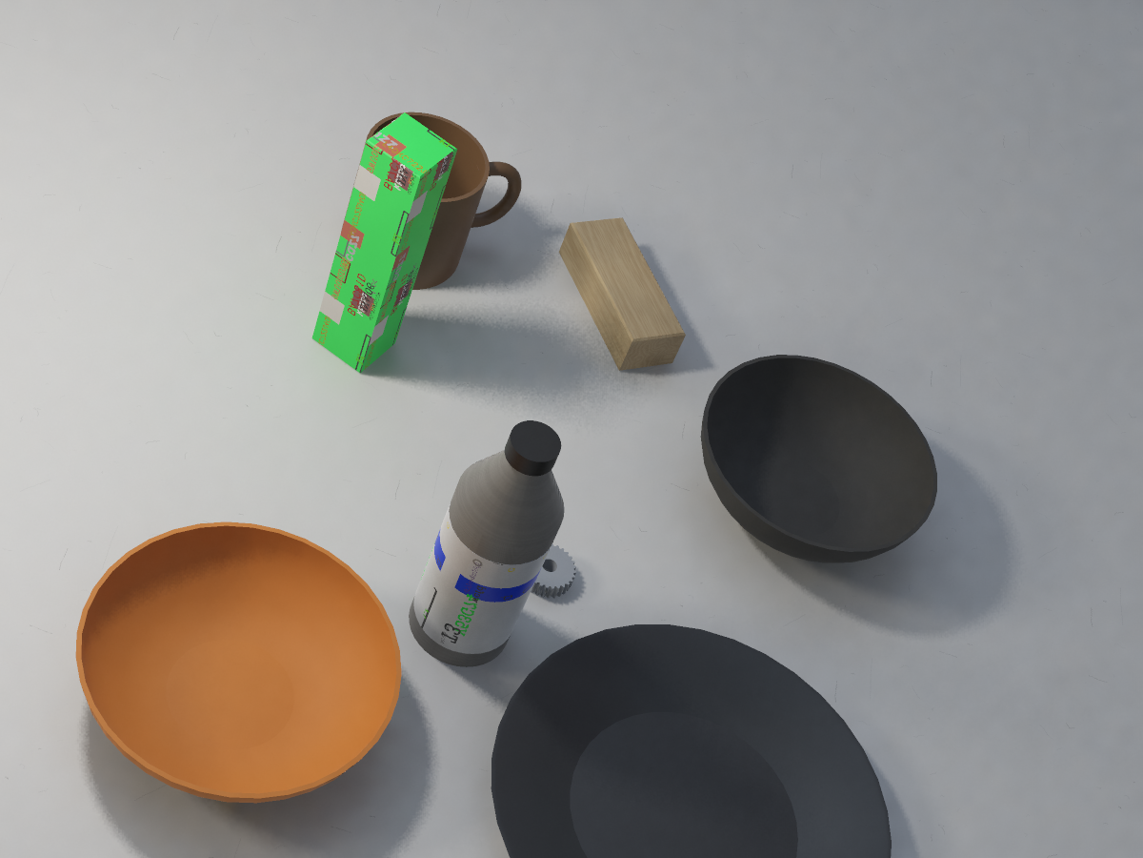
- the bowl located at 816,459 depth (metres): 1.5
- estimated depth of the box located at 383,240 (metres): 1.3
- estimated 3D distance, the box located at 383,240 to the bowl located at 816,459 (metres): 0.4
